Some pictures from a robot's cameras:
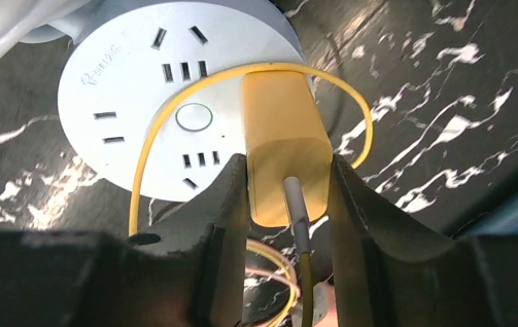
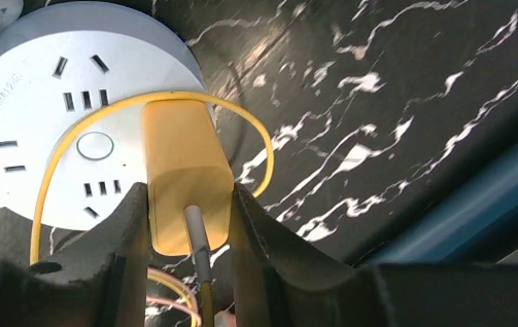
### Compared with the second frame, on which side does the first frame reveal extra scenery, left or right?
left

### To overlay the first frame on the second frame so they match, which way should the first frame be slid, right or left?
left

